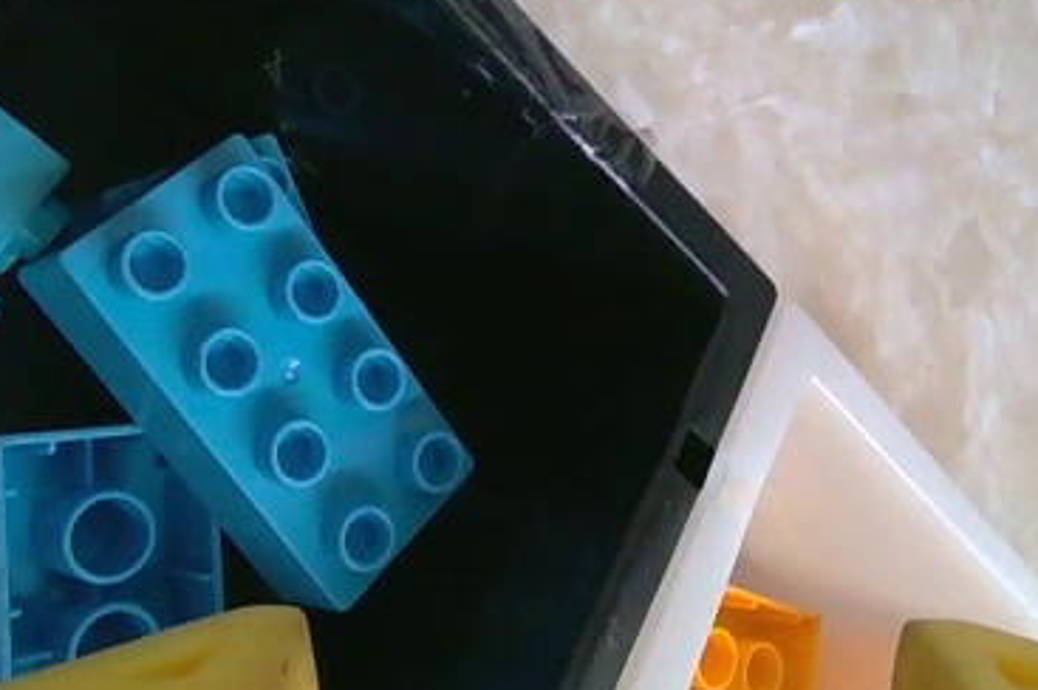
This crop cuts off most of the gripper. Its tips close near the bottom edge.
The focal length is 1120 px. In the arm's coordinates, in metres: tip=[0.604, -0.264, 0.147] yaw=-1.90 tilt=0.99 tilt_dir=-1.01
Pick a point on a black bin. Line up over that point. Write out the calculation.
Black bin: pixel (533, 210)
Where the gripper would land: (145, 611)
Gap right in the image ≈ 0.039 m
Gap up in the image ≈ 0.062 m
Image right, in the arm's axes = (cos(yaw), sin(yaw)) = (cos(-1.90), sin(-1.90)) = (-0.323, -0.946)
Image up, in the arm's axes = (-sin(yaw), cos(yaw)) = (0.946, -0.323)
Move = gap right × image right + gap up × image up = 0.039 × (-0.323, -0.946) + 0.062 × (0.946, -0.323) = (0.046, -0.057) m
Target = tip + move = (0.604, -0.264) + (0.046, -0.057) = (0.650, -0.321) m
Distance to move = √(0.046² + (-0.057)²) = 0.073 m
Lined up already (within 0.02 m)? 0.073 ≥ 0.02, so no
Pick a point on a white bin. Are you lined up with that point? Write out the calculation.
White bin: pixel (858, 465)
Where the gripper would land: (145, 611)
Gap right in the image ≈ 0.104 m
Gap up in the image ≈ 0.025 m
Image right, in the arm's axes = (cos(yaw), sin(yaw)) = (cos(-1.90), sin(-1.90)) = (-0.323, -0.946)
Image up, in the arm's axes = (-sin(yaw), cos(yaw)) = (0.946, -0.323)
Move = gap right × image right + gap up × image up = 0.104 × (-0.323, -0.946) + 0.025 × (0.946, -0.323) = (-0.010, -0.106) m
Target = tip + move = (0.604, -0.264) + (-0.010, -0.106) = (0.594, -0.370) m
Distance to move = √((-0.010)² + (-0.106)²) = 0.106 m
Lined up (within 0.02 m)? 0.106 ≥ 0.02, so no
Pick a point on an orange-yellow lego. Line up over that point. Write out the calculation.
Orange-yellow lego: pixel (745, 663)
Where the gripper would land: (145, 611)
Gap right in the image ≈ 0.131 m
Gap up in the image ≈ -0.015 m
Image right, in the arm's axes = (cos(yaw), sin(yaw)) = (cos(-1.90), sin(-1.90)) = (-0.323, -0.946)
Image up, in the arm's axes = (-sin(yaw), cos(yaw)) = (0.946, -0.323)
Move = gap right × image right + gap up × image up = 0.131 × (-0.323, -0.946) + (-0.015) × (0.946, -0.323) = (-0.057, -0.119) m
Target = tip + move = (0.604, -0.264) + (-0.057, -0.119) = (0.547, -0.383) m
Distance to move = √((-0.057)² + (-0.119)²) = 0.132 m
Lined up already (within 0.02 m)? 0.132 ≥ 0.02, so no
